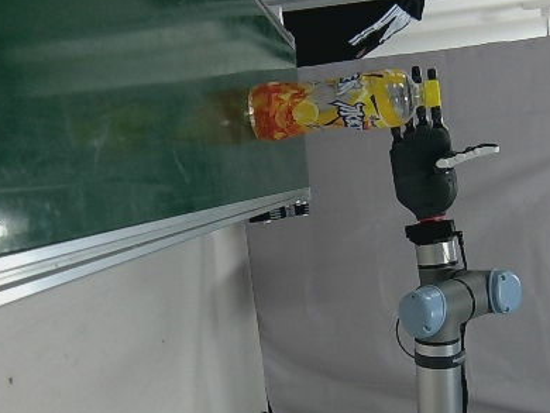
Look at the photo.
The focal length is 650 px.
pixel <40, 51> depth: 301 mm.
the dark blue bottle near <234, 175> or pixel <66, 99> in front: Not in frame.
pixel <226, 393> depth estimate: 1230 mm.
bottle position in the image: <330, 106>
